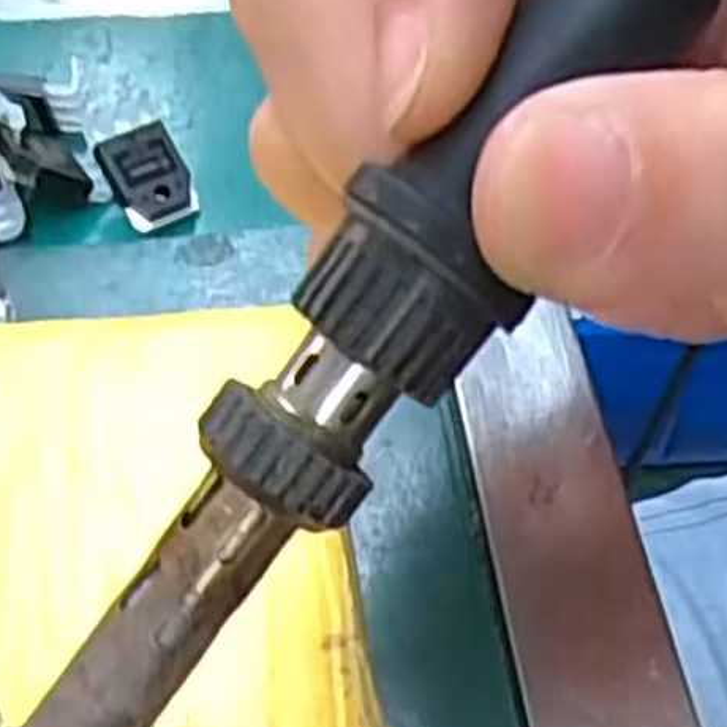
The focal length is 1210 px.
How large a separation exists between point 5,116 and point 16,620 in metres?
0.12

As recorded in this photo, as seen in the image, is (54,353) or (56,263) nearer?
(54,353)

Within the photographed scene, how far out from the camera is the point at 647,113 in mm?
115

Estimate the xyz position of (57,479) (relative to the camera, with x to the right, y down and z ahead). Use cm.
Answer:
(-4.8, 1.8, 18.6)

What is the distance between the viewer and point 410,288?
0.12 m

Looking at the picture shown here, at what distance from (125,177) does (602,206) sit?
0.514 feet

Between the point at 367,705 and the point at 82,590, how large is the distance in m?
0.04

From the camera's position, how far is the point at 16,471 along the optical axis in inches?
7.39

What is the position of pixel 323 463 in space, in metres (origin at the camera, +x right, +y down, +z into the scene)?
(-0.004, 0.010, 0.123)

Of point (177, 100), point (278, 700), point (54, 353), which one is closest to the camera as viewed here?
point (278, 700)

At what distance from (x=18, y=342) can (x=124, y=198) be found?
0.05 m

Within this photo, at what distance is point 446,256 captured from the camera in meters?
0.12

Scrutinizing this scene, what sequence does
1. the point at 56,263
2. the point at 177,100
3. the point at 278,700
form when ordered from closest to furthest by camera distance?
the point at 278,700, the point at 56,263, the point at 177,100

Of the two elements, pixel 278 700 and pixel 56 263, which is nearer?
pixel 278 700

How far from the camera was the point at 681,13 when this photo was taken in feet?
0.41

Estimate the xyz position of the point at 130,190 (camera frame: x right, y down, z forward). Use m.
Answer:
(-0.048, -0.035, 0.252)

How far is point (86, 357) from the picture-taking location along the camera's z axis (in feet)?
0.68

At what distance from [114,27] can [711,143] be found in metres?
0.20

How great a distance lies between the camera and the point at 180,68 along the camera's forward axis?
0.29m

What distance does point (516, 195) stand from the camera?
0.374 ft

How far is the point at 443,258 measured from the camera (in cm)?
11.9
